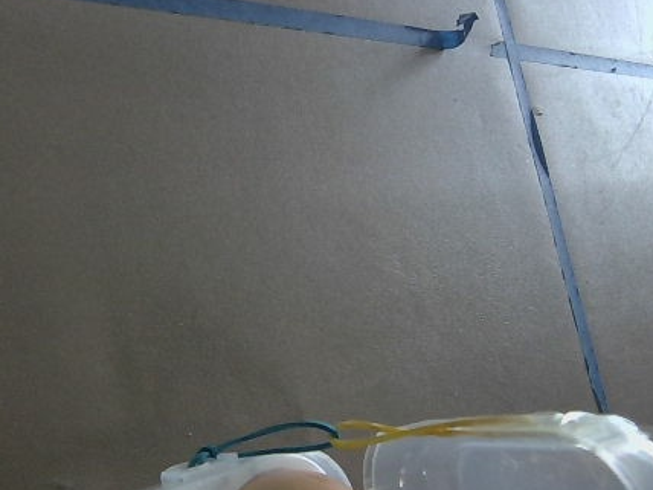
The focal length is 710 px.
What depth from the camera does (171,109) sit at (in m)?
0.26

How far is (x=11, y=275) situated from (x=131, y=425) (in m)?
0.06

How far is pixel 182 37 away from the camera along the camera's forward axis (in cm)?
27.4

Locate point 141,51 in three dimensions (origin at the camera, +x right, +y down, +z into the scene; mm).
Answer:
(-69, -72, 260)

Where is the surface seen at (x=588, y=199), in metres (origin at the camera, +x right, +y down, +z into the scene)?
(0.156, -0.027, 0.435)

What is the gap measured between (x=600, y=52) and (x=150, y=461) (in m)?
0.41

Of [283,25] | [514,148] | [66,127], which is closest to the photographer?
[66,127]

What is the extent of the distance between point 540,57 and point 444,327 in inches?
7.88

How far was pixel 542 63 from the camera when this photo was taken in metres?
0.44

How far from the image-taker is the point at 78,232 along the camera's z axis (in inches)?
9.02

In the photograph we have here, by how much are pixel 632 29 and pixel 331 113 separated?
31.9 centimetres

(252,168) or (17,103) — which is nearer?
(17,103)

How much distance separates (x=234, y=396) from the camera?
0.25m

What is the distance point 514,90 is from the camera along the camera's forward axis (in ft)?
1.35

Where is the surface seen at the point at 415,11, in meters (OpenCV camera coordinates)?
(0.046, -0.120, 0.371)

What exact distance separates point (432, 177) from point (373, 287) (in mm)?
73

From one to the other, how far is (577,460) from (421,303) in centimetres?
13.0

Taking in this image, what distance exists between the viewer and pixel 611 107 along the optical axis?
48.0 cm

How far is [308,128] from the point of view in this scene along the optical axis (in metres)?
0.30

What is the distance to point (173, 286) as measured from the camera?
24.6 centimetres

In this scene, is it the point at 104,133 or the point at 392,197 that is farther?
the point at 392,197

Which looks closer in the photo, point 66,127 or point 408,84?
point 66,127

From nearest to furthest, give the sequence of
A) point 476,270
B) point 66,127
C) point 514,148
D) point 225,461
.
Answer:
point 225,461 < point 66,127 < point 476,270 < point 514,148
